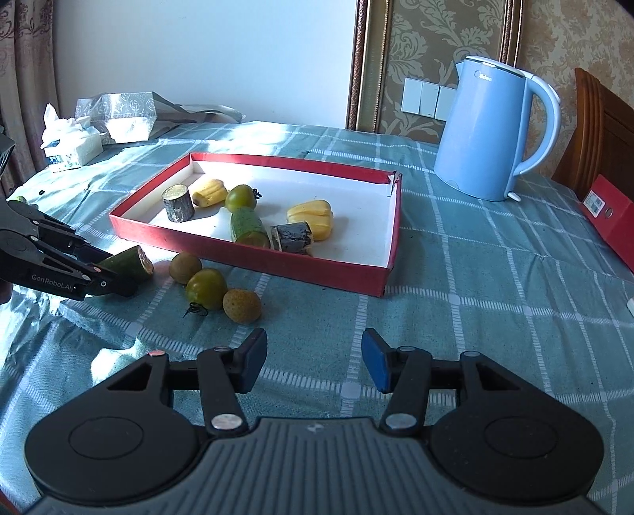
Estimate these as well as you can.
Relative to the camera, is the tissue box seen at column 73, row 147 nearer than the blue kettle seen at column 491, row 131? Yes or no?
no

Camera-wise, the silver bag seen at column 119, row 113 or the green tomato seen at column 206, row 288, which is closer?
It looks like the green tomato is nearer.

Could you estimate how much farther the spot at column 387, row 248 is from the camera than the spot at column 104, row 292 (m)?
Approximately 0.104 metres.

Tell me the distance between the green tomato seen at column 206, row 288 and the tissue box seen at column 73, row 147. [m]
About 0.569 metres apart.

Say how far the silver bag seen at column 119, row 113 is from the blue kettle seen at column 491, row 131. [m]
It's about 0.772 metres.

